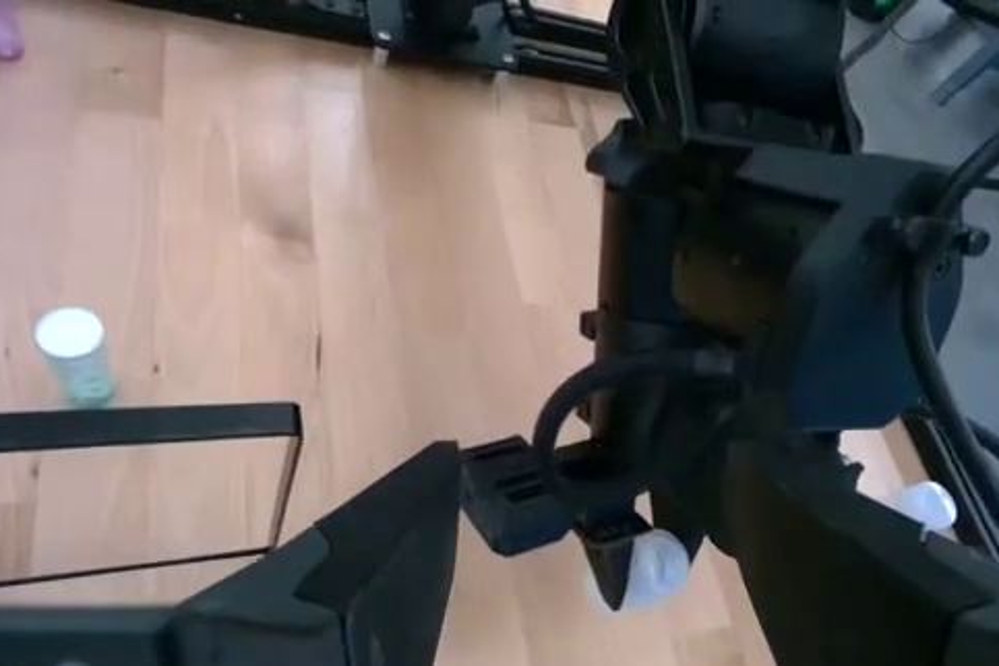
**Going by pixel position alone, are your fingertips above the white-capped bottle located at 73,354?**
No.

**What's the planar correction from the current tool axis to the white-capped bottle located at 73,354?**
To center the white-capped bottle located at 73,354 on the tool axis, the gripper moves 21.1cm to the left and 4.3cm down.

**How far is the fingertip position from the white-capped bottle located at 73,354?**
The gap from the gripper tips to the white-capped bottle located at 73,354 is around 28.4cm.

